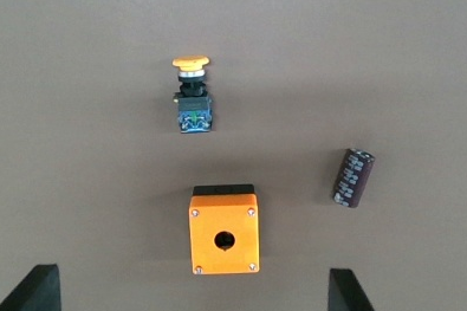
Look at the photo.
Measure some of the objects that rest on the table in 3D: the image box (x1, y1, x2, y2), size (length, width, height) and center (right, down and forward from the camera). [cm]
yellow push button switch: [189, 184, 260, 274]; [8.2, 7.1, 5.4]; [-1.0, 7.9, 52.7] cm
black cylindrical capacitor: [332, 149, 375, 207]; [6.3, 2.7, 2.9]; [13.3, 2.3, 52.3] cm

